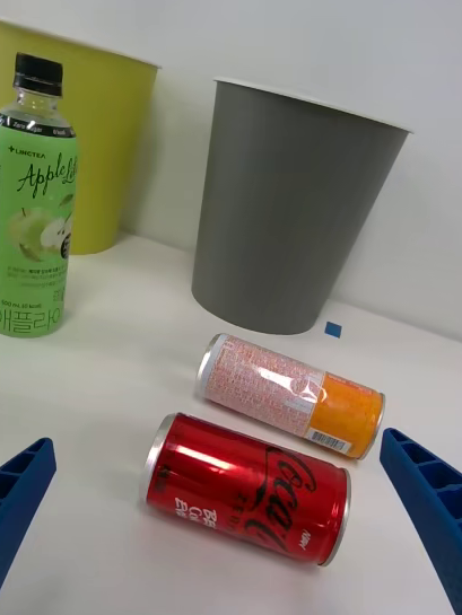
### How far is the pink can at (291, 395) from where the picture was taken? (Unit: m)
0.314 m

### Could you estimate how far the red can at (247, 488) is from the camera? (Unit: m)
0.221 m

### How far back from the lens is point (246, 266)? (Unit: m)
0.449 m

### Now determine: point (194, 85) or point (32, 420), which is farther from the camera?
Point (194, 85)

